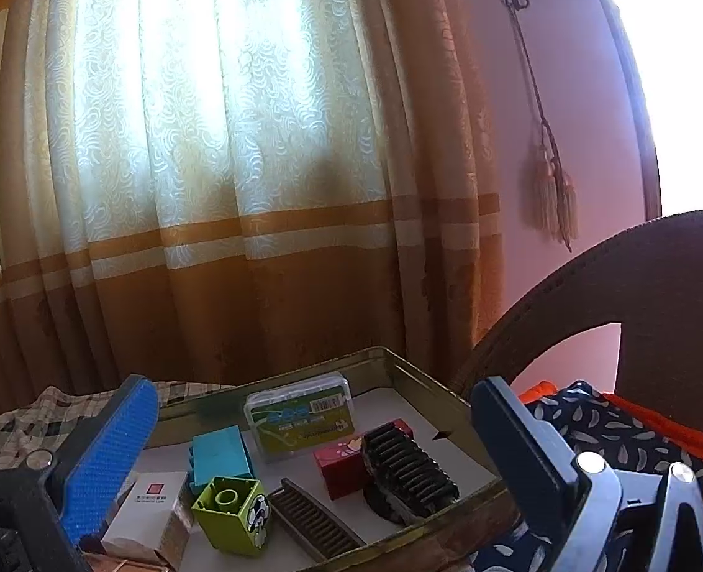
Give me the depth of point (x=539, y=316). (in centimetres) Roughly 47.4 cm from the viewpoint.
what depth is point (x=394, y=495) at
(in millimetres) About 181 mm from the camera.
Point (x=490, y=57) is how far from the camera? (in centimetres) 57.8 cm or so.
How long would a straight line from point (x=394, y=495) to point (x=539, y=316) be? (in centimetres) 38.0 cm or so.
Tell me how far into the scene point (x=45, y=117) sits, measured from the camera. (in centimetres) 50.8 cm from the camera.
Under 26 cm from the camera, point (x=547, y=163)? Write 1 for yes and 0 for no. 0
